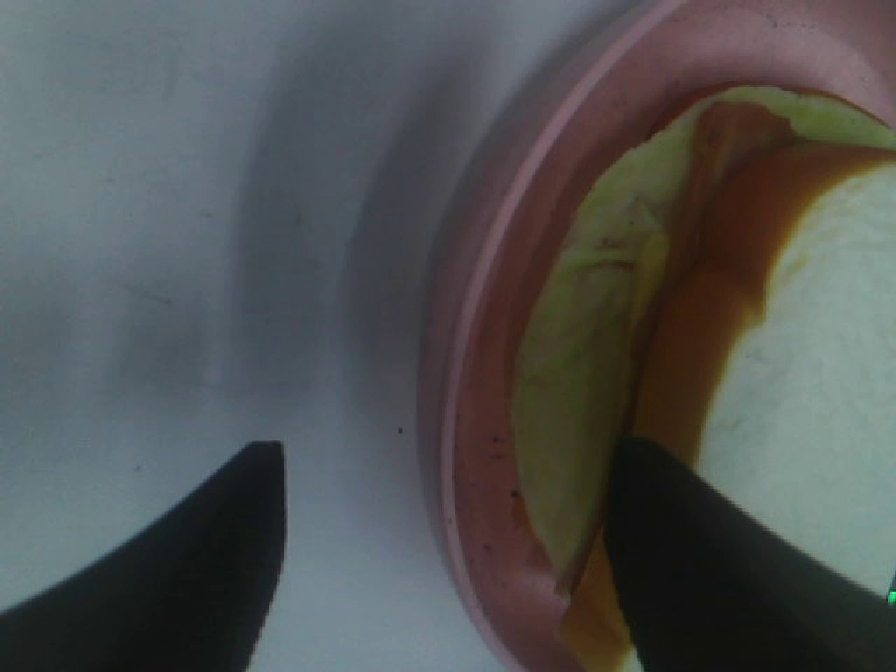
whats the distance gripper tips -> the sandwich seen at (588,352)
The fingertips are 58 mm from the sandwich seen at (588,352).
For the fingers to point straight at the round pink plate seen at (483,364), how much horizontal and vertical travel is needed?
Translate 9 mm to the right and 1 mm up.
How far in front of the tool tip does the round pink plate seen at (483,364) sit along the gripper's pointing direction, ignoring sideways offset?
About 48 mm along the axis.
